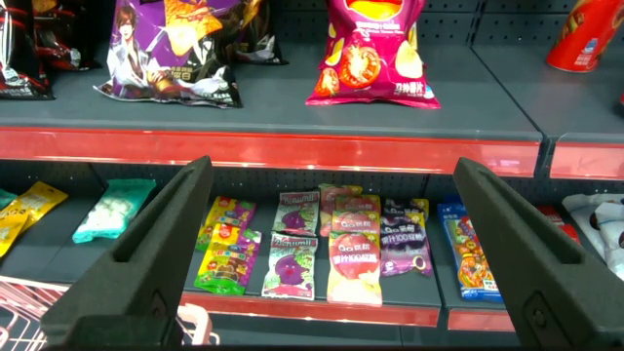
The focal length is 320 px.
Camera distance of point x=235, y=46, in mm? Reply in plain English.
Relative to the camera, point x=235, y=46 sits at a depth of 486 millimeters.

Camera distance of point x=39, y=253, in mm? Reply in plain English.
Relative to the camera, point x=39, y=253 sits at a depth of 829 millimeters.

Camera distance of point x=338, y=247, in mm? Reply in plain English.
Relative to the camera, point x=338, y=247 sits at a depth of 721 millimeters.

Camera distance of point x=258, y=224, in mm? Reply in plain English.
Relative to the camera, point x=258, y=224 sits at a depth of 793 millimeters.

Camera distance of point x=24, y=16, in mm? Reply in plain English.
Relative to the camera, point x=24, y=16 sits at a depth of 435 millimeters.

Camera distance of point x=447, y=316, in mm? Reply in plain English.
Relative to the camera, point x=447, y=316 sits at a depth of 657 millimeters.

